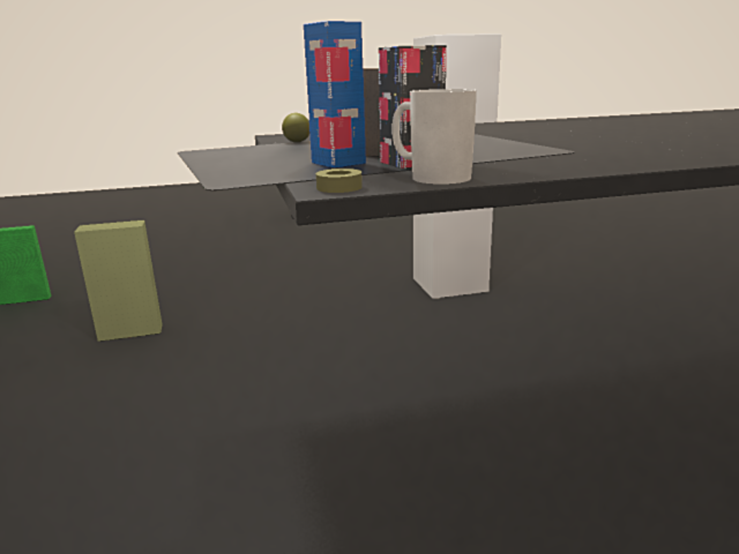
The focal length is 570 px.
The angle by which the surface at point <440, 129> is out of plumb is 1°.
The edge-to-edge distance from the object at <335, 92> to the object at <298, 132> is 22.0 cm.
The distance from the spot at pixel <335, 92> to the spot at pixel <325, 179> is 18.9 cm.
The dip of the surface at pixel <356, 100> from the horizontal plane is 90°.
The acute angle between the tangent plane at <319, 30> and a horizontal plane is 90°.
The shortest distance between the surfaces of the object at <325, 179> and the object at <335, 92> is 10.9 cm.
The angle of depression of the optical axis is 20°.
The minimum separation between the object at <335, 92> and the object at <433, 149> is 8.7 cm.
